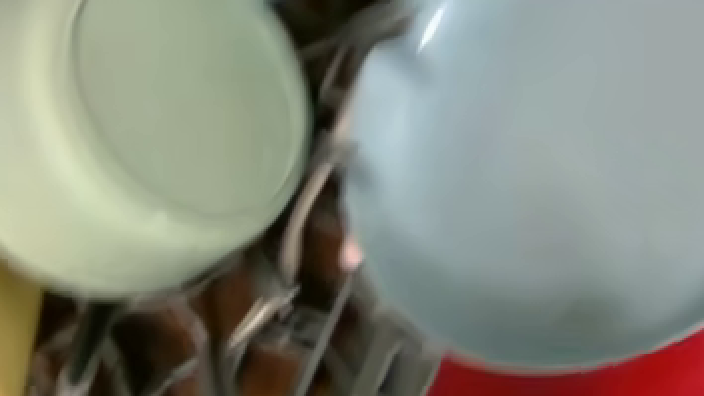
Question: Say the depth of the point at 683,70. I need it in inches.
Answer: It's about 7.3 in away.

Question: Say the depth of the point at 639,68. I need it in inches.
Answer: It's about 7.8 in away.

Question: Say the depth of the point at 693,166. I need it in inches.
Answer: It's about 6.8 in away.

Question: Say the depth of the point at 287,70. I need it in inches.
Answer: It's about 8.8 in away.

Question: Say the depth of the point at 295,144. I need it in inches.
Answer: It's about 8.8 in away.

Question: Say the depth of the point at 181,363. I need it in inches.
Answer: It's about 11.6 in away.

